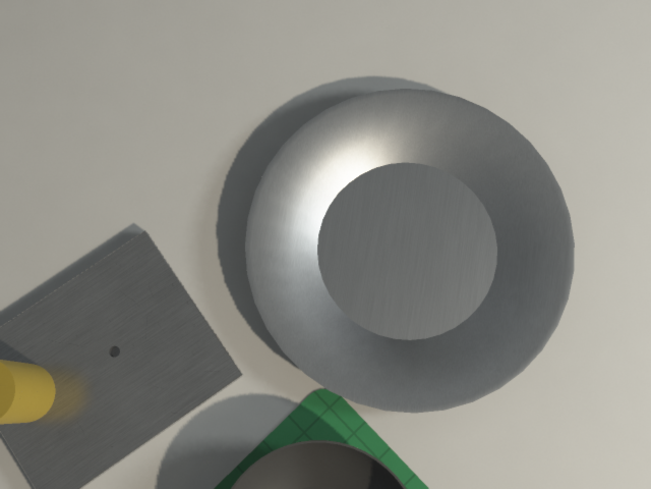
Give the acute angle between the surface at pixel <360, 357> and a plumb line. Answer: 70 deg
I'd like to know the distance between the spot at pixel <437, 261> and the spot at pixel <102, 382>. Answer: 0.180 metres
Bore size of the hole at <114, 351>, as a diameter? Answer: 0.006 metres
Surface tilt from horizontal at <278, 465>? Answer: 49 deg
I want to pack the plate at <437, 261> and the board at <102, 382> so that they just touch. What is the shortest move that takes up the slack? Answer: 0.025 metres
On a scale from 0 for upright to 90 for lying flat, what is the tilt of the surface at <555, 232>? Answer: 71 deg
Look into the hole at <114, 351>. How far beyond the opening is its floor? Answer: 0.006 metres
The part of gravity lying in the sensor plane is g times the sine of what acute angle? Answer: 11 deg
